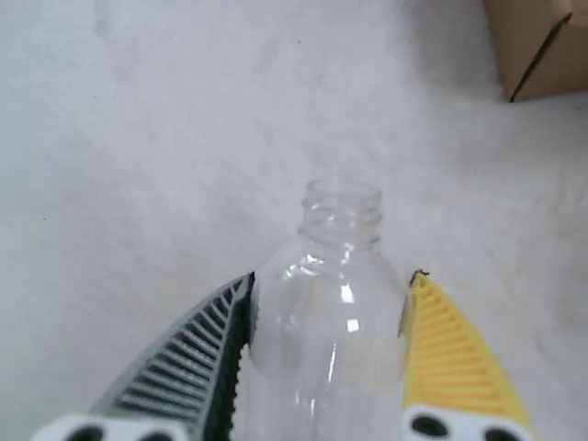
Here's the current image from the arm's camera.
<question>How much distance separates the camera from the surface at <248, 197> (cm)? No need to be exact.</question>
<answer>Approx. 19 cm.</answer>
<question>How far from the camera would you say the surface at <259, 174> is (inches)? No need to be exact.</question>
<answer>Approx. 8 in.</answer>
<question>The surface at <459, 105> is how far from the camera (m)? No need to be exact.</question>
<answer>Approx. 0.18 m.</answer>
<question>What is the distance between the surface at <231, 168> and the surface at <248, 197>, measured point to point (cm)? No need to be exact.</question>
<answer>Approx. 2 cm.</answer>
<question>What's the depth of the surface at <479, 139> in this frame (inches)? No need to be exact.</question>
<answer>Approx. 7 in.</answer>
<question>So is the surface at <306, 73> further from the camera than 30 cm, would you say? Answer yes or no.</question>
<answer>No.</answer>
